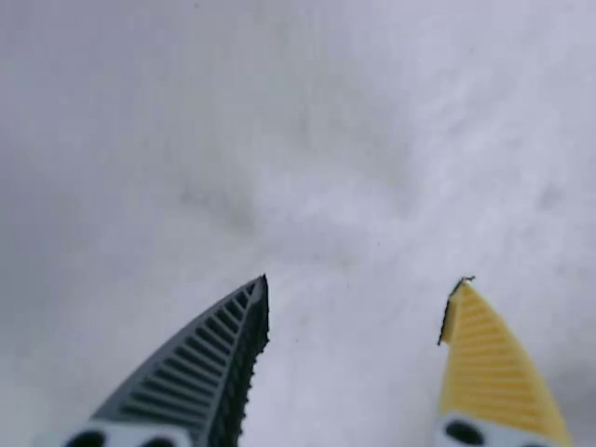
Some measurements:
<question>How far away does point <16, 289> sit from the point where this was shot? Give it in mm.</question>
<answer>146 mm</answer>
<question>I'd like the distance from the camera to point <494, 234>. Give it in mm.</question>
<answer>148 mm</answer>
<question>Estimate depth: point <307, 69>. Give it in mm.</question>
<answer>133 mm</answer>
<question>How far back from the lens is point <42, 63>? Give it in mm.</question>
<answer>129 mm</answer>
<question>Is the separation between point <486, 117> and the camera under 59 mm? Answer yes or no.</question>
<answer>no</answer>
<question>i need the depth for point <503, 128>
Give it in mm.</question>
<answer>140 mm</answer>
